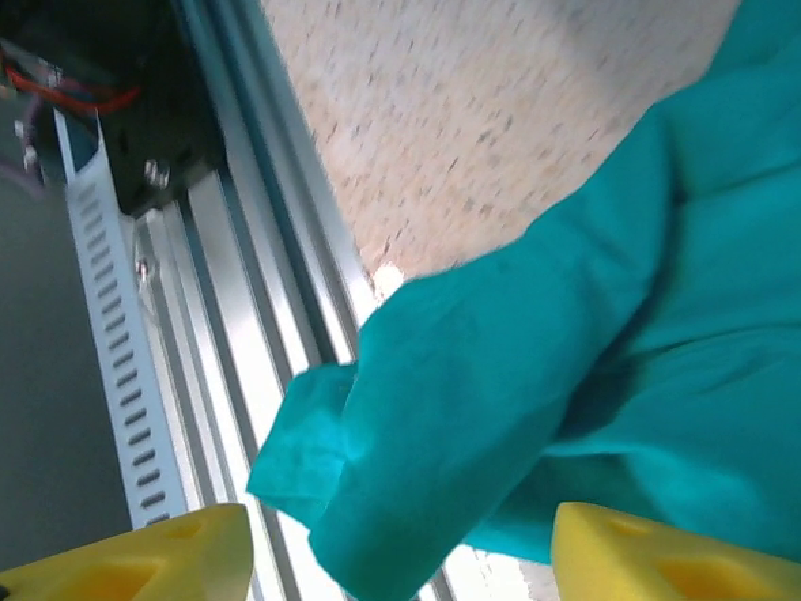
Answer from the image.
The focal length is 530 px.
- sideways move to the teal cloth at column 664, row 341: right by 0.07 meters
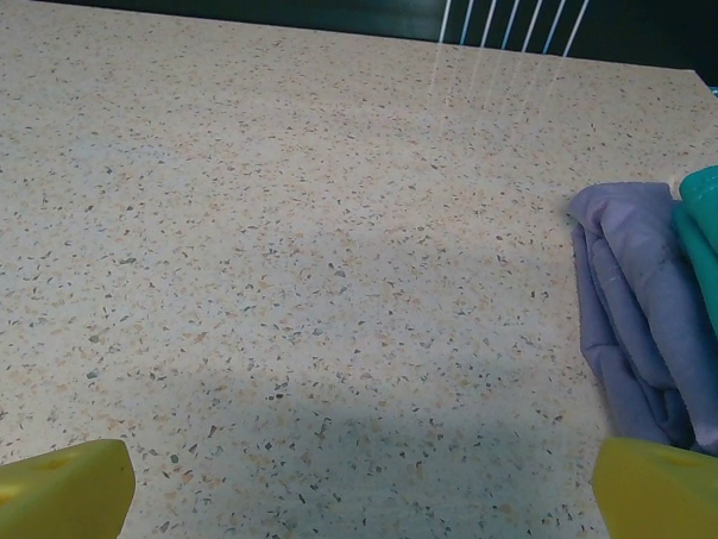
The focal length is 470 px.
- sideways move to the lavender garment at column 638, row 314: right by 0.11 meters
